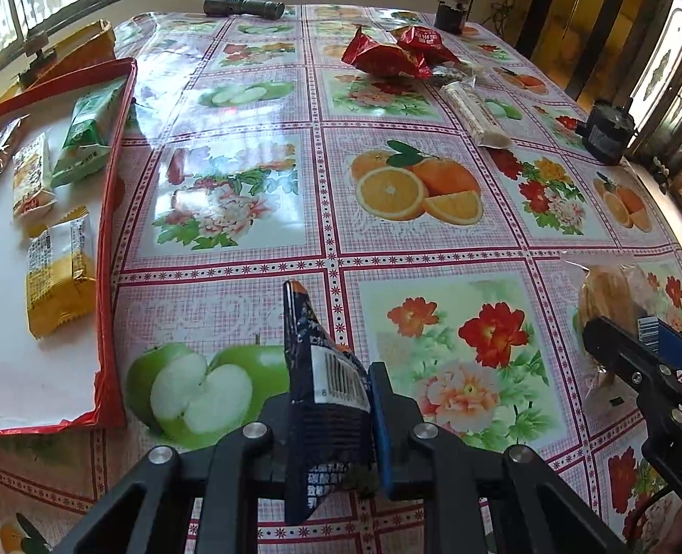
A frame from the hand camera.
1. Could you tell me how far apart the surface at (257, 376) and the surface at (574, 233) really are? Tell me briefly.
About 23 centimeters, straight-line.
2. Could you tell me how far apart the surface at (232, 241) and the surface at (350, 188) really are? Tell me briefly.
About 8 centimeters, straight-line.
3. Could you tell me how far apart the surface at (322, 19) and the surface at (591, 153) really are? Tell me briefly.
About 45 centimeters, straight-line.
